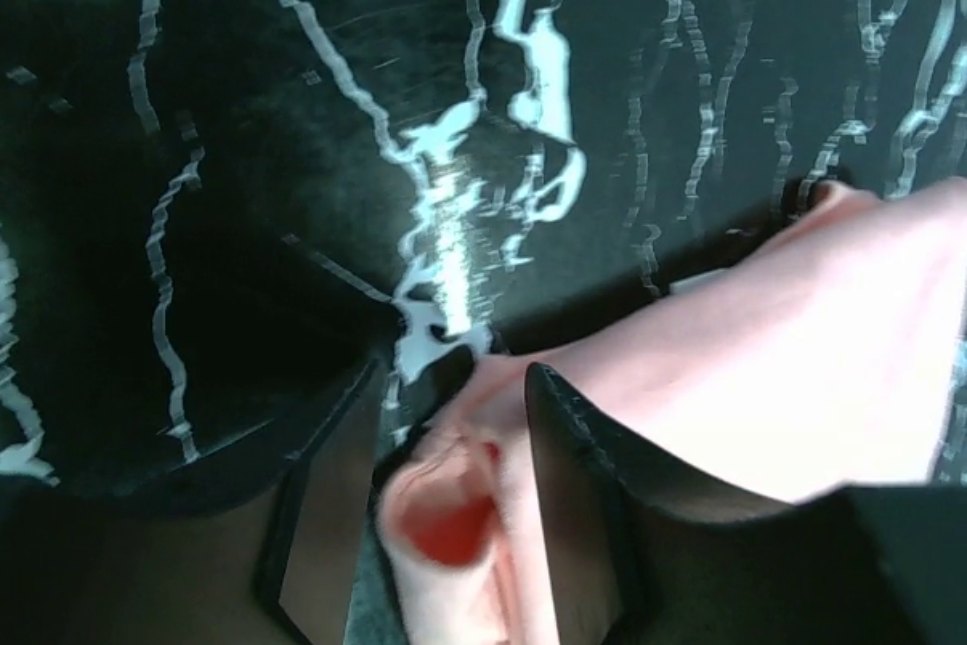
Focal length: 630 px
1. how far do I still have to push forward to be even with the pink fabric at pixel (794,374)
3.0cm.
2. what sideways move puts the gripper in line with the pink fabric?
Right by 11.1cm.
